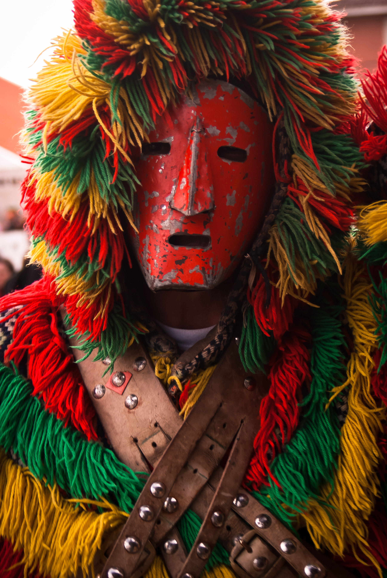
the mask nose ridge distance to camera (centimetres): 67.6
Euclidean distance the surface at column 218, row 152 to the red metal mask at column 203, row 188 (centimetres): 5.4
the red metal mask range from camera (centimetres): 68.2
